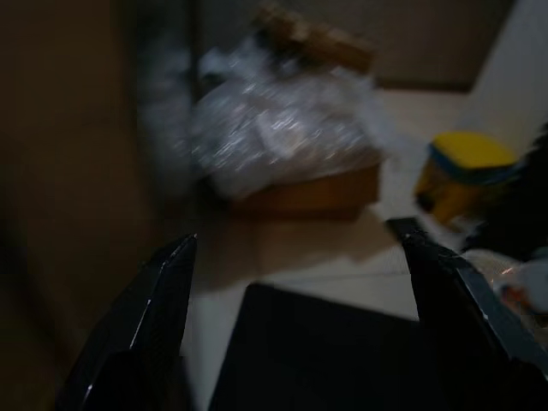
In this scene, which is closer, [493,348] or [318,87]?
[493,348]

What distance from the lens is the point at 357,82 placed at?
3.319ft

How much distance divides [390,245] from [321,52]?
2.095 feet

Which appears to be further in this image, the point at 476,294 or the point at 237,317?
the point at 237,317

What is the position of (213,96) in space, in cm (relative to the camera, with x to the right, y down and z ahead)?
(-18.0, -27.9, 91.4)

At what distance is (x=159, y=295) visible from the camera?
7.9cm

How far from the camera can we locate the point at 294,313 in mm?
910

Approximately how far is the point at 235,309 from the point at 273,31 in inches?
28.56

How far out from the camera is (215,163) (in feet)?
2.774

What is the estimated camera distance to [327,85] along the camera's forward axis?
979 mm

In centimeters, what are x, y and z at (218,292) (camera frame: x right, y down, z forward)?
(-17.0, 23.7, 93.5)

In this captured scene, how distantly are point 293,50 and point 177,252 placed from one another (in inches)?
37.61

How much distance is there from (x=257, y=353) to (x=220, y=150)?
0.490 m

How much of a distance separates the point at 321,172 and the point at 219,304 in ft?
1.462

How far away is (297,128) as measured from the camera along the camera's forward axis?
35.56 inches

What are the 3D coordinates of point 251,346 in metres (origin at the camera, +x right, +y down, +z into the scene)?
(-0.075, 0.341, 0.836)

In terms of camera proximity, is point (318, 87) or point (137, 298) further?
point (318, 87)

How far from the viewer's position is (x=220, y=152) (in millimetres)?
846

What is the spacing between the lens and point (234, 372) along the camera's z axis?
0.793m

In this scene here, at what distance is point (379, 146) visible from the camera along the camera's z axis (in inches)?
38.83
